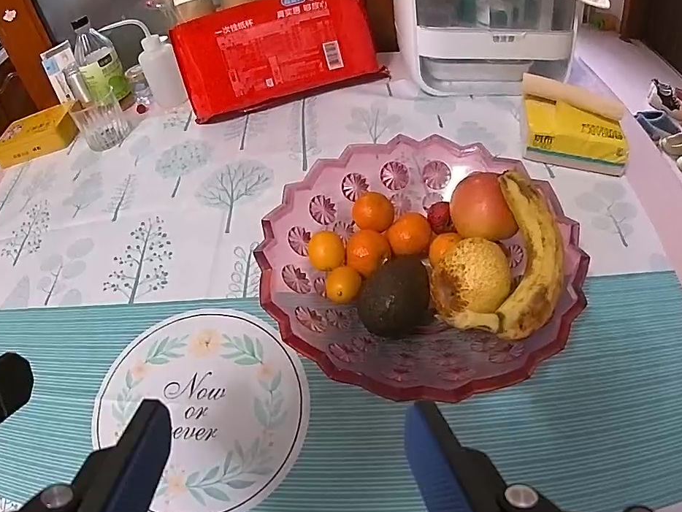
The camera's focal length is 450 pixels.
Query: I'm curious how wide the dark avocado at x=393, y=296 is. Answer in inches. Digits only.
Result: 2.3
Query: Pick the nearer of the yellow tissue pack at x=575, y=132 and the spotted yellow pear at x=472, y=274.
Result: spotted yellow pear
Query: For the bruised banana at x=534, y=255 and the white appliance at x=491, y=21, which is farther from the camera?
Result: white appliance
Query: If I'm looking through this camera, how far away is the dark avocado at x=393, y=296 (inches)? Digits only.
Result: 13.4
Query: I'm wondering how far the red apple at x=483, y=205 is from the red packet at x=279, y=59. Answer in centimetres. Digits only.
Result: 38.9
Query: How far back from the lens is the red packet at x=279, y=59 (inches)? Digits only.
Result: 22.6
